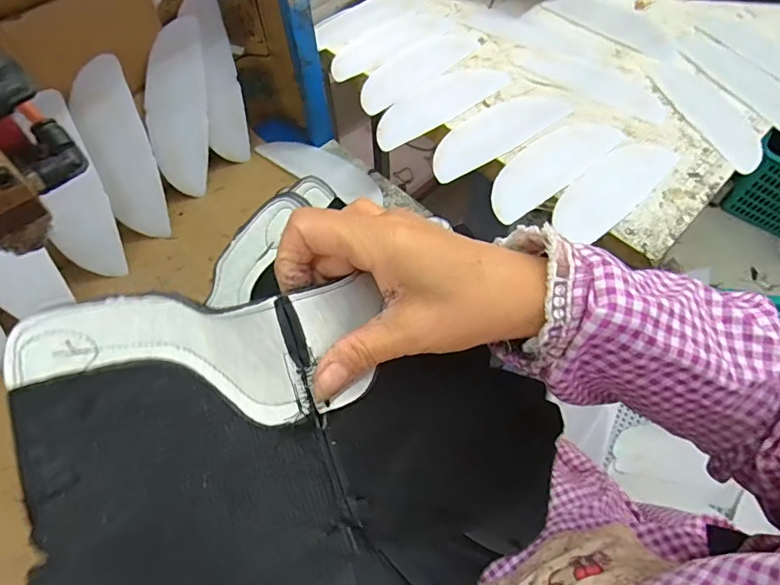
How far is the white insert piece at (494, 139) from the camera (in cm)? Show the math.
Opposite edges: (433, 170), (565, 101)
Actual span ≈ 17.8 cm
Span in pixels = √((565 − 433)² + (170 − 101)²) = 149 px
Focal length ≈ 480 px
Depth = focal length × actual span / span in pixels = 480 × 17.8 / 149 = 57.3 cm
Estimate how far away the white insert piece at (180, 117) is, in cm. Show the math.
Opposite edges: (179, 17), (187, 195)
Actual span ≈ 20.5 cm
Span in pixels = √((187 − 179)² + (195 − 17)²) = 178 px
Depth = focal length × actual span / span in pixels = 480 × 20.5 / 178 = 55.3 cm
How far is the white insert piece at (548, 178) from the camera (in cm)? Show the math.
Opposite edges: (494, 214), (615, 129)
Actual span ≈ 16.8 cm
Span in pixels = √((615 − 494)² + (214 − 129)²) = 148 px
Depth = focal length × actual span / span in pixels = 480 × 16.8 / 148 = 54.5 cm
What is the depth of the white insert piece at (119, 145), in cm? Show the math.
Opposite edges: (92, 58), (160, 238)
Actual span ≈ 20.7 cm
Span in pixels = √((160 − 92)² + (238 − 58)²) = 192 px
Depth = focal length × actual span / span in pixels = 480 × 20.7 / 192 = 51.8 cm
